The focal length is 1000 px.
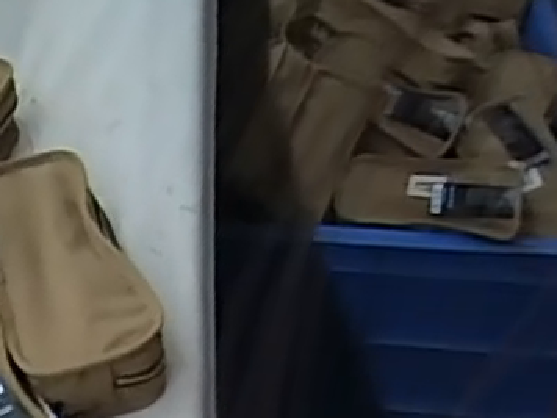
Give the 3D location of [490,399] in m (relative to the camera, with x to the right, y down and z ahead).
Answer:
(0.261, 0.244, 1.339)

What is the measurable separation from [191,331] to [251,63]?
1.805 feet

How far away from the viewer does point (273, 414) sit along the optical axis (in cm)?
130.1

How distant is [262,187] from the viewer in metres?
1.15

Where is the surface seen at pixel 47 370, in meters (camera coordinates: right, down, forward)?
(-0.123, 0.087, 0.525)

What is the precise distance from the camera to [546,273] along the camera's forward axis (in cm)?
117.7

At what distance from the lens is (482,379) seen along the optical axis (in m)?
1.31

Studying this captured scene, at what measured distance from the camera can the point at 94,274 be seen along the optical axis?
583 millimetres

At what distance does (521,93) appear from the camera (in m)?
1.23

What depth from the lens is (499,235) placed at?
1.12m

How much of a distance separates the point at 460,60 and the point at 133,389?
0.82 meters

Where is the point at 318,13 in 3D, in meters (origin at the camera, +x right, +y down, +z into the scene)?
(0.044, -0.243, 1.308)

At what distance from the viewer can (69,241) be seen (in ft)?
1.97

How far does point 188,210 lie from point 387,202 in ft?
1.56

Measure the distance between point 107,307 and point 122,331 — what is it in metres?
0.02

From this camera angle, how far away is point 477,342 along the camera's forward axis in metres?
1.25

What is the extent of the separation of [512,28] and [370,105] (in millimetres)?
232

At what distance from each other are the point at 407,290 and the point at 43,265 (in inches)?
25.14
